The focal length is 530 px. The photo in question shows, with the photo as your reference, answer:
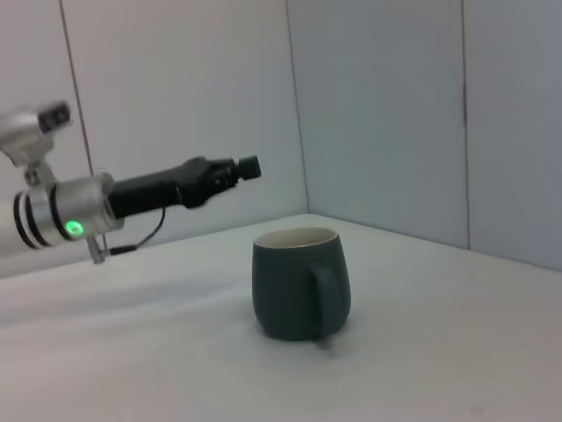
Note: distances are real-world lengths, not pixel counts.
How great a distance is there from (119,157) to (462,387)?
2.167ft

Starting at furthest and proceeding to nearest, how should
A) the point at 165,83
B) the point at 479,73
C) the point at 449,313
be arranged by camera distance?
the point at 165,83
the point at 479,73
the point at 449,313

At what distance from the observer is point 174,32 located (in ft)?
2.880

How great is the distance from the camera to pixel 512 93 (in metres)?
0.599

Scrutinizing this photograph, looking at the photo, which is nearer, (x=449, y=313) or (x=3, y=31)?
(x=449, y=313)

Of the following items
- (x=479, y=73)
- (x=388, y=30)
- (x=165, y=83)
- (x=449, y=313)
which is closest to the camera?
(x=449, y=313)

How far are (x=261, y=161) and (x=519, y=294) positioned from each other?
55.6 centimetres

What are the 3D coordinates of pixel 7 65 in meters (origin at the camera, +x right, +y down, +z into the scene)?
(-0.403, -0.212, 0.774)

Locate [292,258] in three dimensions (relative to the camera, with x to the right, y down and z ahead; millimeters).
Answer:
(5, 42, 475)

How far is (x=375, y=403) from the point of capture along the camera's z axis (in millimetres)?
376

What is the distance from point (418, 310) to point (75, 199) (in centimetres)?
35.3

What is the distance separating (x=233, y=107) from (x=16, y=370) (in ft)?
1.923

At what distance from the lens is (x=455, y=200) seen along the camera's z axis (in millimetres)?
704

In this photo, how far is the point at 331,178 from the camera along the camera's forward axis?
3.110 feet

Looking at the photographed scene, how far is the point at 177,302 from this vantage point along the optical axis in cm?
61.5

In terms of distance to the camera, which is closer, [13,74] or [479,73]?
[479,73]

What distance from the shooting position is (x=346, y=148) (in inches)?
35.14

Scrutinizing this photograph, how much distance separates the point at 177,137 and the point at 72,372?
0.513 m

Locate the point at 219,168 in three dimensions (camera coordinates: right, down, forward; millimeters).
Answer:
(-70, -46, 551)

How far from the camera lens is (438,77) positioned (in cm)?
68.8

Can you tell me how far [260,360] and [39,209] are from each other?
0.260 meters

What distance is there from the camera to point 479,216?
2.211ft

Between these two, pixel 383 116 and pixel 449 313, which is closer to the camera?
pixel 449 313
